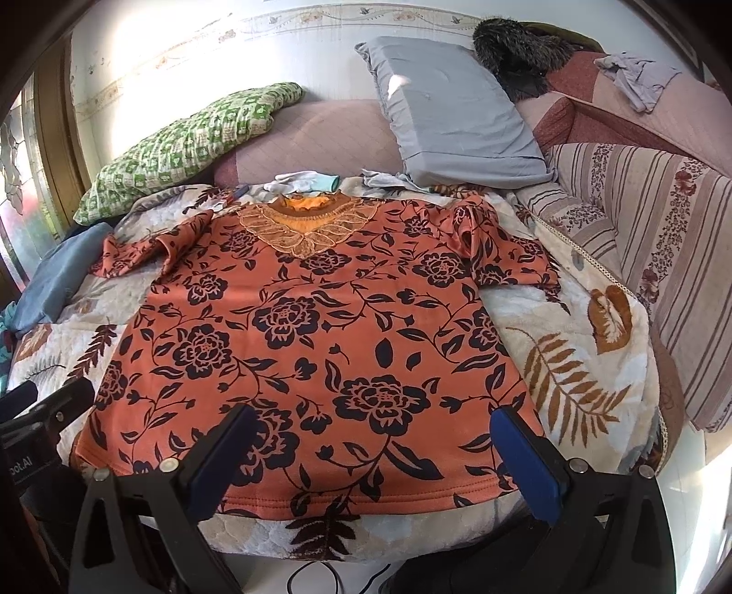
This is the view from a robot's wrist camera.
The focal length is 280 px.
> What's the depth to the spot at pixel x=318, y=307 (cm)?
Close to 31.1 centimeters.
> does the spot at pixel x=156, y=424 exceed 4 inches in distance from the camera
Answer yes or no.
yes
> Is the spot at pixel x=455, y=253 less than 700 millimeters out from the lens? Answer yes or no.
yes
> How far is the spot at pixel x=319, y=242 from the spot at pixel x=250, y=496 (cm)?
Around 36.7 centimeters, point to point.
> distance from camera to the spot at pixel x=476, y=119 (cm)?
Around 49.1 centimeters.
